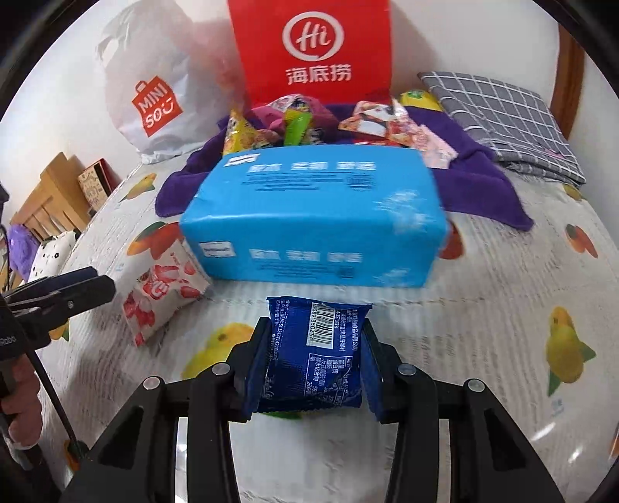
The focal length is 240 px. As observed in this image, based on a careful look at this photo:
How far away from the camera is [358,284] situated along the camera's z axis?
0.147m

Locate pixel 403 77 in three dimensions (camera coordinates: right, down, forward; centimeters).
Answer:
(16.8, -35.2, 32.7)

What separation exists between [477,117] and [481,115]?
32 mm

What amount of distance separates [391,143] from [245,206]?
187 millimetres

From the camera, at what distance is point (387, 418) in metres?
0.063

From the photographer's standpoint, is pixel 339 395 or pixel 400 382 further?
pixel 339 395

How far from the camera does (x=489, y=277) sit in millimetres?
143

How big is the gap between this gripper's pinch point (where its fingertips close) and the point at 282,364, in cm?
3.7

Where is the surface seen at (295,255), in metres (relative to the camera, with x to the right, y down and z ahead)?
(-0.011, -0.004, 0.135)

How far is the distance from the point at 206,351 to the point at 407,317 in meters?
0.126

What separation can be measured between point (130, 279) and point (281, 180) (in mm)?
173

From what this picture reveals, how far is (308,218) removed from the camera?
115 millimetres

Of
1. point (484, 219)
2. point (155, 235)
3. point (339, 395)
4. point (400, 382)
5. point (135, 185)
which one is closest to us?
point (400, 382)

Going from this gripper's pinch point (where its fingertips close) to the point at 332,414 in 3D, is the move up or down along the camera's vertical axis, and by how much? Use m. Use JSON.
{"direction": "down", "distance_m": 0.040}

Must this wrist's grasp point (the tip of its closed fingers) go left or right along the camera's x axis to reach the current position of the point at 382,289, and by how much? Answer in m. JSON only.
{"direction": "right", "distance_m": 0.042}

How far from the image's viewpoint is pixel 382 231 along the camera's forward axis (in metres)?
0.113

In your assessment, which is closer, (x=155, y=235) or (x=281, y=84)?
(x=155, y=235)

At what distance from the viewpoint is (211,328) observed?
0.465 ft

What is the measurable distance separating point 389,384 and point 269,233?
9.2 cm

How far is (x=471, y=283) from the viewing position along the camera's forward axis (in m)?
0.142

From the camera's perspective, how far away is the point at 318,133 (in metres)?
0.255

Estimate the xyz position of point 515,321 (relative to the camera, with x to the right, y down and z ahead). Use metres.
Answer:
(0.139, 0.040, 0.118)

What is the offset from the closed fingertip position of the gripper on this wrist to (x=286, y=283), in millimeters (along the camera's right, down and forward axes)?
(-20, -23, 27)

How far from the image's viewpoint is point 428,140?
8.49 inches

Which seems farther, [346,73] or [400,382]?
[346,73]

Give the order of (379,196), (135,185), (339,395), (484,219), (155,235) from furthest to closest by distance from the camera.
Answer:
(135,185) > (155,235) > (484,219) > (379,196) > (339,395)

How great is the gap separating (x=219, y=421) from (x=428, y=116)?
39.4 cm
